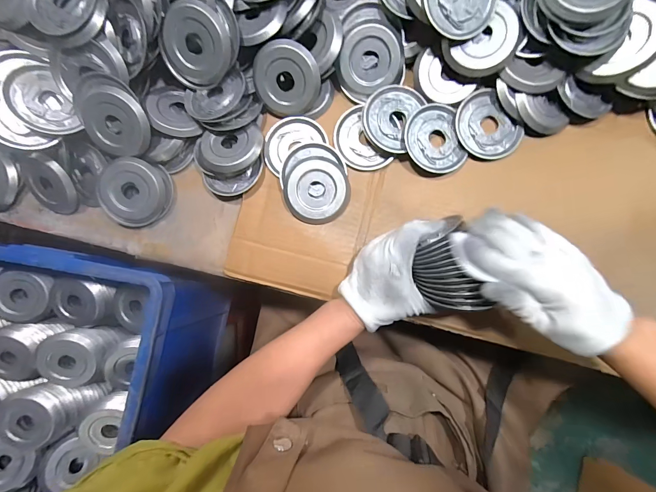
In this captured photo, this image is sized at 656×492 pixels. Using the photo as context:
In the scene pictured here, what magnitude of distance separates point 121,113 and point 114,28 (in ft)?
0.337

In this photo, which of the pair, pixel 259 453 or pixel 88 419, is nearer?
pixel 259 453

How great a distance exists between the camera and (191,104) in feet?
1.367

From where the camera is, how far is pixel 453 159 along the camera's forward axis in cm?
39.1

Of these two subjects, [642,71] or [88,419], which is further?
[88,419]

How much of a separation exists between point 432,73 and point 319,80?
0.144 metres

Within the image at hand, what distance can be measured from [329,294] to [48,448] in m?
0.479

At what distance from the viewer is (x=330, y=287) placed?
404mm

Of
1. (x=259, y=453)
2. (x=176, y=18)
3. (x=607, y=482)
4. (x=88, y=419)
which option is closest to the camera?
(x=259, y=453)

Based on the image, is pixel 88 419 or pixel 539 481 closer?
pixel 88 419

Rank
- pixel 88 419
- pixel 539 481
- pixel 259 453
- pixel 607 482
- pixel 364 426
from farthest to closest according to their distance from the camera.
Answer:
pixel 539 481 → pixel 607 482 → pixel 88 419 → pixel 364 426 → pixel 259 453

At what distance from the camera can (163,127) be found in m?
0.405

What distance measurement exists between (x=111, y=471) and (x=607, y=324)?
0.418 metres

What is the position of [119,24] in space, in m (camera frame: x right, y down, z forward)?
(-0.258, -0.275, 0.382)

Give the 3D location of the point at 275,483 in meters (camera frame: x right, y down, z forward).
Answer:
(-0.035, 0.156, 0.202)

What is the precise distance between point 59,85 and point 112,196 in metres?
0.150

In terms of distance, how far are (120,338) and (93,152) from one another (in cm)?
29.1

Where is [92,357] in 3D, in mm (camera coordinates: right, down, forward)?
(-340, 162, 446)

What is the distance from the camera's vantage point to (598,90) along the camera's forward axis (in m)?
0.384

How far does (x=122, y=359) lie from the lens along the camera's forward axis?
460mm

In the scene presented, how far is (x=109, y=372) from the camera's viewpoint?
17.97 inches

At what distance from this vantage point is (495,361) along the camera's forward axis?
48.7cm

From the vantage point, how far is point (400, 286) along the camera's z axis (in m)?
0.331
